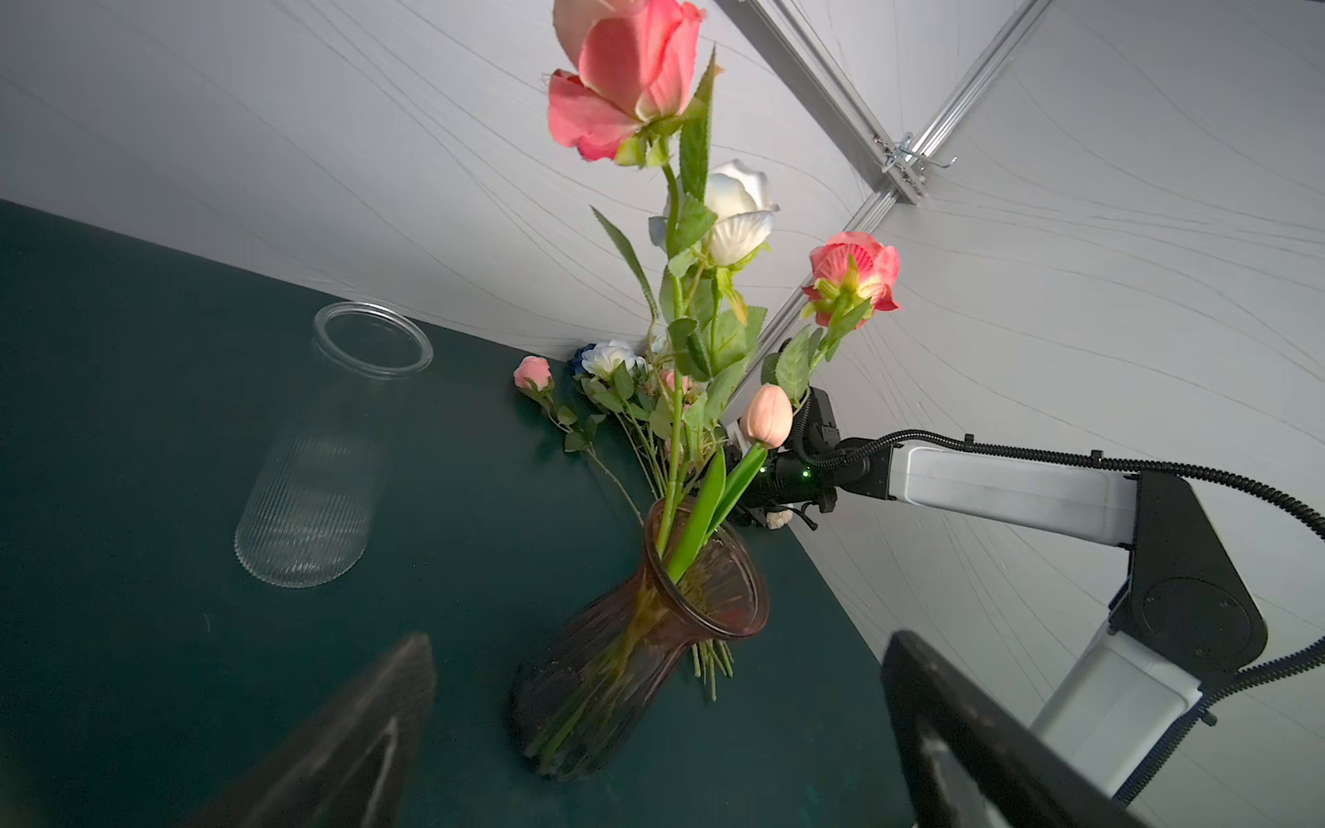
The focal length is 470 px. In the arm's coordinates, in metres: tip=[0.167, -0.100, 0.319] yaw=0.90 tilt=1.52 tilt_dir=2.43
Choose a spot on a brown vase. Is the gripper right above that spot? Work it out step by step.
Brown vase: pixel (582, 694)
Where the gripper would land: below the image
Offset right in the image ≈ 0.094 m
Offset up in the image ≈ 0.127 m
Image right, in the arm's axes = (cos(yaw), sin(yaw)) = (cos(0.90), sin(0.90)) = (0.622, 0.783)
Image up, in the arm's axes = (-sin(yaw), cos(yaw)) = (-0.783, 0.622)
Move = offset right * image right + offset up * image up = 0.094 * (0.622, 0.783) + 0.127 * (-0.783, 0.622) = (-0.041, 0.153) m
New position = tip + move = (0.167, -0.100) + (-0.041, 0.153) = (0.126, 0.053) m
Length of the move = sqrt((-0.041)^2 + 0.153^2) = 0.158 m
Lined up (within 0.02 m)? 0.158 >= 0.02, so no
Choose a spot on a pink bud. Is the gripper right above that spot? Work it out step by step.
Pink bud: pixel (766, 421)
Where the gripper would land: below the image
Offset right in the image ≈ 0.112 m
Offset up in the image ≈ 0.211 m
Image right, in the arm's axes = (cos(yaw), sin(yaw)) = (cos(0.90), sin(0.90)) = (0.622, 0.783)
Image up, in the arm's axes = (-sin(yaw), cos(yaw)) = (-0.783, 0.622)
Move = offset right * image right + offset up * image up = 0.112 * (0.622, 0.783) + 0.211 * (-0.783, 0.622) = (-0.096, 0.219) m
New position = tip + move = (0.167, -0.100) + (-0.096, 0.219) = (0.071, 0.119) m
Length of the move = sqrt((-0.096)^2 + 0.219^2) = 0.239 m
Lined up (within 0.02 m)? 0.239 >= 0.02, so no
